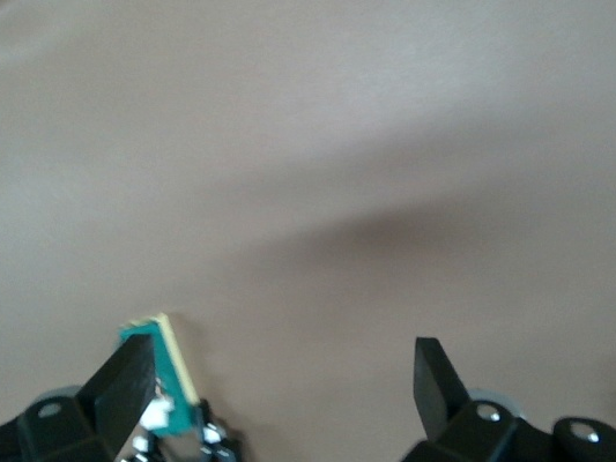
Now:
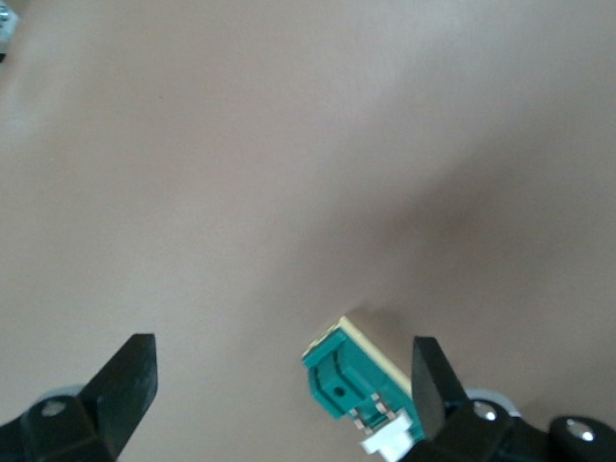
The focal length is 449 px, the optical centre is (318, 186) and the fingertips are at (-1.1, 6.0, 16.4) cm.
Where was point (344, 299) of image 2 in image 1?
[173, 302]
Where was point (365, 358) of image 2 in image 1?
[164, 350]
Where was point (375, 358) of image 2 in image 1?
[171, 353]
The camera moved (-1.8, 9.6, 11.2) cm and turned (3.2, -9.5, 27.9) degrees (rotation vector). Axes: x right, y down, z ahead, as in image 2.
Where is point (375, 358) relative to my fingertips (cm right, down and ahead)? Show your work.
In image 1: (171, 353)
Lens distortion: small
Without the rotation = (171, 353) rotated by (-3.2, 9.5, -27.9) degrees = (344, 409)
Disparity in y = 409 - 358 = 51 px
Pixels from centre = 409 - 186 = 223 px
Depth = (focal length · move down - pixels from centre · move ahead) / disparity = (449 · 9.6 - 223 · 11.2) / 51 = (4310.4 - 2497.6) / 51 = 1812.8 / 51 = 35.5 cm
Right of the camera = (x - centre x) · depth / focal length = (375 - 318) · 35.5 / 449 = 4.5 cm
Down from the camera = (y - centre y) · depth / focal length = (358 - 186) · 35.5 / 449 = 13.6 cm
From the fingertips = (right, down, depth) - fingertips = (4.5, 13.6, 35.5) - (-1.1, 6.0, 16.4) = (5.6, 7.6, 19.1) cm
Between the fingers? no
